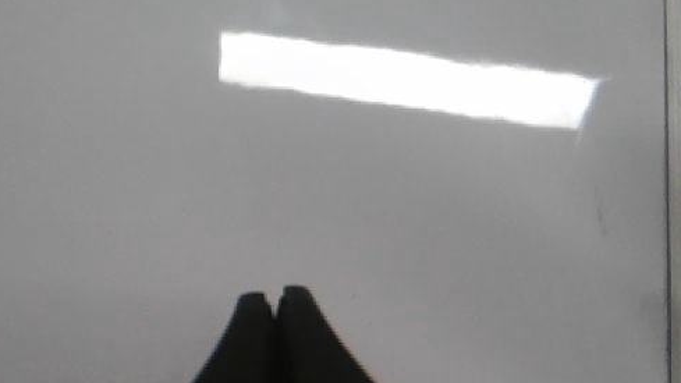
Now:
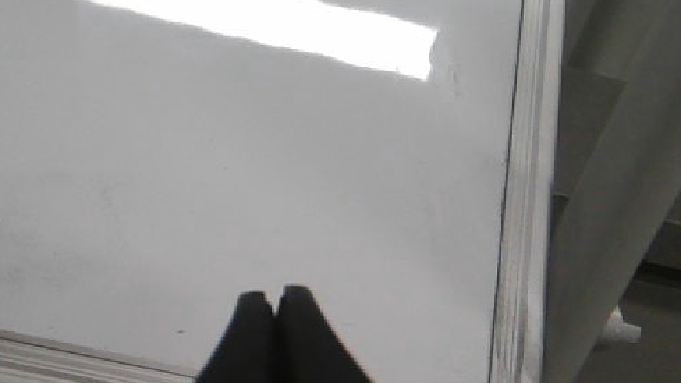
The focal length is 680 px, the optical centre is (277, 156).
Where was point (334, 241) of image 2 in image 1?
out of view
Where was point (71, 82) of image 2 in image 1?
[229, 249]
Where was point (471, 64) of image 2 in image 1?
[617, 200]
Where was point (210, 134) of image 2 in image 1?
[357, 290]
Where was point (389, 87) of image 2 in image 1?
[530, 230]
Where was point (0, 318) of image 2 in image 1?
out of view
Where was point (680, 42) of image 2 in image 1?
out of view
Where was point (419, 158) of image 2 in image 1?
[570, 302]
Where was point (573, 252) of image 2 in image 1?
out of view
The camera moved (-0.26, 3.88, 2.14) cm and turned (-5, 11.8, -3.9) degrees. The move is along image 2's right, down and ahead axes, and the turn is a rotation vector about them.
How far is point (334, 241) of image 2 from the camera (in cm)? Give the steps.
Same point in image 1: out of view, so can't triangulate
Depth: about 26.0 cm
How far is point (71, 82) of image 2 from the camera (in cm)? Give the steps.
Same point in image 1: (229, 249)
Lens distortion: small
With the camera's turn undone = (229, 249) rotated by (5, -11.8, 3.9) degrees = (81, 183)
Parallax in y = 183 - 82 = 101 px
Pixels from centre = 183 - 156 = 27 px
Depth = (focal length * move down - pixels from centre * move ahead) / parallax = (680 * 3.88 - 27 * 2.14) / 101 = (2638.4 - 57.78) / 101 = 2580.62 / 101 = 25.6 cm
